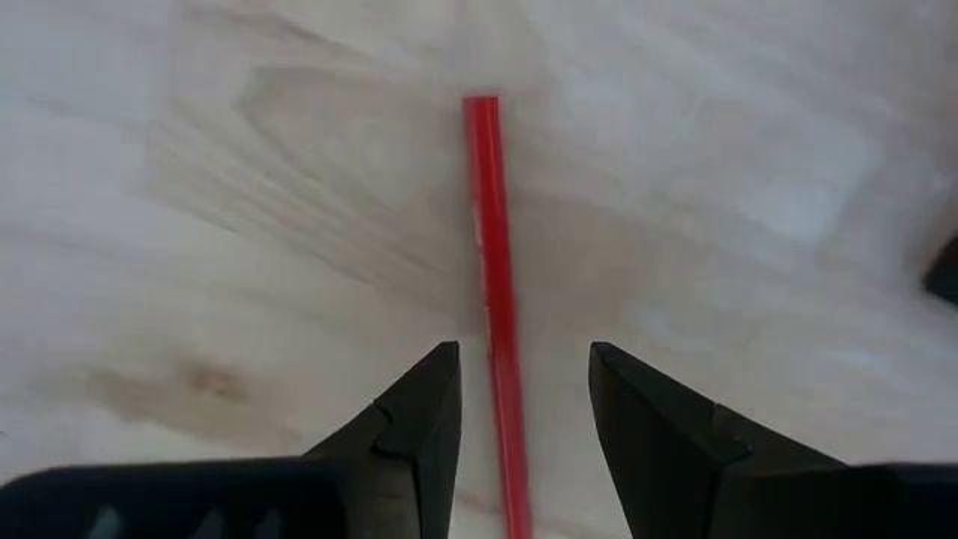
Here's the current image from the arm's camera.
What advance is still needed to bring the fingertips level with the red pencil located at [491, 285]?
Counting only the direction the gripper points, the red pencil located at [491, 285] is ahead of the jaw tips by 10 millimeters.
